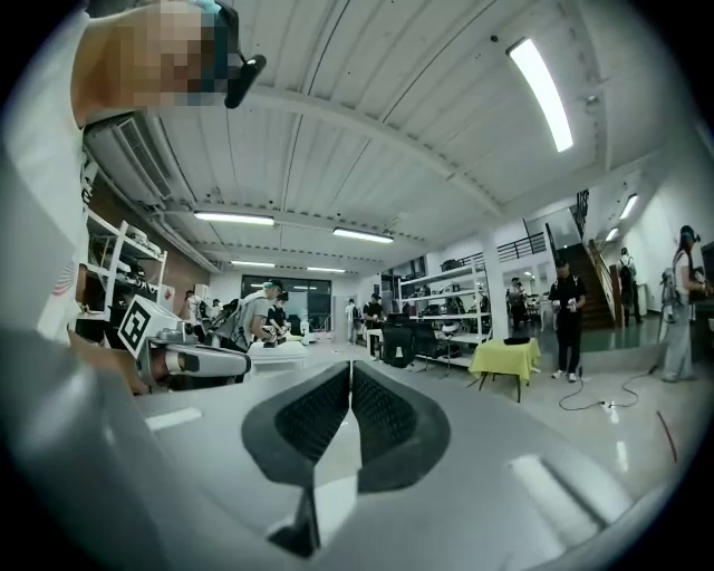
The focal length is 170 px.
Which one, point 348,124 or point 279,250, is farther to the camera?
point 279,250

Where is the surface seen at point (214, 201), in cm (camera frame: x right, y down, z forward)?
(-227.9, -129.7, 212.8)

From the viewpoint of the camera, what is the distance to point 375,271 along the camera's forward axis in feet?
17.211

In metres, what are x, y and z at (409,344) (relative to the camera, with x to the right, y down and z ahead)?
(0.830, 0.952, 2.383)

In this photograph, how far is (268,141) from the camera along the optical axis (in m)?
1.376

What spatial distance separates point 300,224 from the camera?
9.069ft

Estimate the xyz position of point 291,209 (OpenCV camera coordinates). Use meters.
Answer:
(-1.069, -1.219, 2.642)

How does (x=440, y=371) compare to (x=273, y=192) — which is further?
(x=440, y=371)

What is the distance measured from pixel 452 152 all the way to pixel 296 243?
3656 mm

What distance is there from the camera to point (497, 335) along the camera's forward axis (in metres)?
2.357

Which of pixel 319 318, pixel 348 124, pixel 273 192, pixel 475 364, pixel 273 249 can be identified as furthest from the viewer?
pixel 319 318

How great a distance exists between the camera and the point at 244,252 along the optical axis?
13.244 feet

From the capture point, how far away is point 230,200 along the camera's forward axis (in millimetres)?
2194

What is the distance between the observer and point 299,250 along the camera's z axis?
4.454 meters

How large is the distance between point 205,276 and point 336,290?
4.445 meters

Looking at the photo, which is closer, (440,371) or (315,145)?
(315,145)

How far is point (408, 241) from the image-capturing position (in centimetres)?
379.7

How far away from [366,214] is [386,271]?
268.9cm

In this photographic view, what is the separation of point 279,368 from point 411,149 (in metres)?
2.639

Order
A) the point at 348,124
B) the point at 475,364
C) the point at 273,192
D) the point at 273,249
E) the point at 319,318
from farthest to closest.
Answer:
1. the point at 319,318
2. the point at 273,249
3. the point at 273,192
4. the point at 475,364
5. the point at 348,124

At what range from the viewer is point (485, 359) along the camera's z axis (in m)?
1.645

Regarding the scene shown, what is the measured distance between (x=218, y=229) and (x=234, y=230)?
388 mm

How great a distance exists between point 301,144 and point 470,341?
11.859 ft
